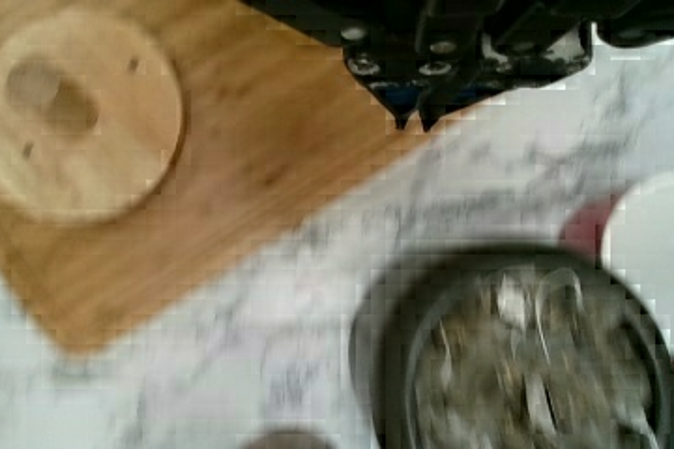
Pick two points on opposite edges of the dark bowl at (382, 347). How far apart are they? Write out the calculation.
Actual span ≈ 14.5 cm
Edge pixels: (379, 346), (663, 346)
Span in pixels = 663 - 379 = 284 px
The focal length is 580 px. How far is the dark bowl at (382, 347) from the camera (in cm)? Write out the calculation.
Distance = focal length * actual span / span in pixels = 580 * 14.5 / 284 = 29.6 cm
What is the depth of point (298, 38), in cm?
43.2
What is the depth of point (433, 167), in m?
0.443
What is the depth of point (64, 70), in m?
0.400
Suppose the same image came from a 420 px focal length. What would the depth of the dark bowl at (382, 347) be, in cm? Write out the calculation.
Distance = focal length * actual span / span in pixels = 420 * 14.5 / 284 = 21.4 cm
